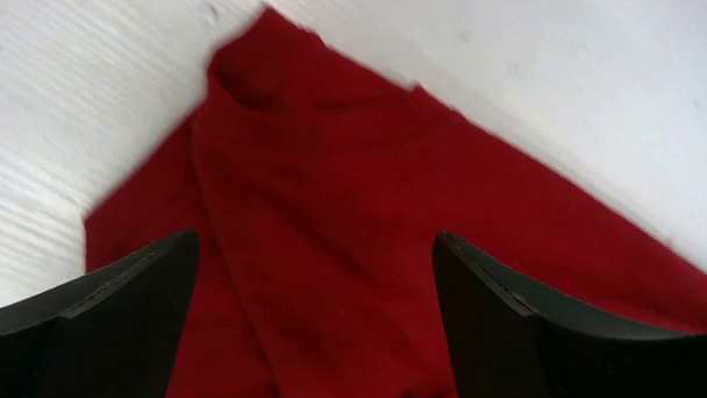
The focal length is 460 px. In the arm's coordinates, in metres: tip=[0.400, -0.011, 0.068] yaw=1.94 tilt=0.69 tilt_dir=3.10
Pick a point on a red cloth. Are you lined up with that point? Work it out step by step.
Red cloth: pixel (318, 176)
Spot straight below the gripper: (282, 202)
Gap right in the image ≈ 0.015 m
Gap up in the image ≈ 0.010 m
Image right, in the arm's axes = (cos(yaw), sin(yaw)) = (cos(1.94), sin(1.94)) = (-0.361, 0.933)
Image up, in the arm's axes = (-sin(yaw), cos(yaw)) = (-0.933, -0.361)
Move = gap right · image right + gap up · image up = 0.015 · (-0.361, 0.933) + 0.010 · (-0.933, -0.361) = (-0.015, 0.010) m
Goal = tip + move = (0.400, -0.011) + (-0.015, 0.010) = (0.385, -0.001) m
Distance to move = √((-0.015)² + 0.010²) = 0.018 m
Lined up (within 0.02 m)? 0.018 < 0.02, so yes
